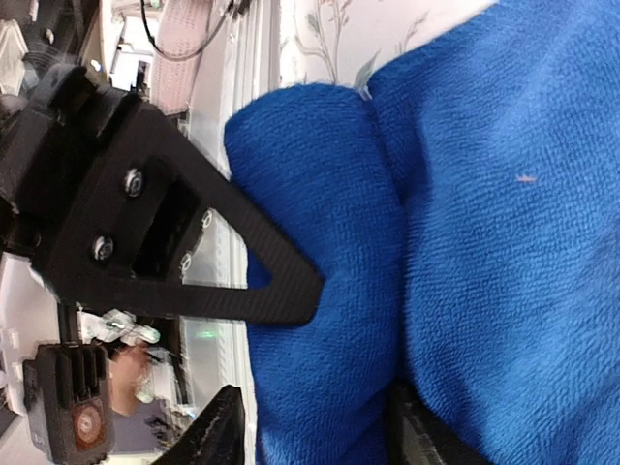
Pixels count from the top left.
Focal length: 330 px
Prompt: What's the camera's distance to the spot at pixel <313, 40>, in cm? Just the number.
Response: 16.2

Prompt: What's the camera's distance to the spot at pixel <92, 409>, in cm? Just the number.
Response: 9.8

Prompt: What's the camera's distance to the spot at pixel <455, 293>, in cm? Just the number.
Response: 7.4

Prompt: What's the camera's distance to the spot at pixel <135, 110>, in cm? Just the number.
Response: 8.0

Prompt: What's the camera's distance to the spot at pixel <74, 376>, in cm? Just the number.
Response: 9.2

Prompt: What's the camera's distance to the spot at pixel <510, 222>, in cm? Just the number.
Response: 6.2

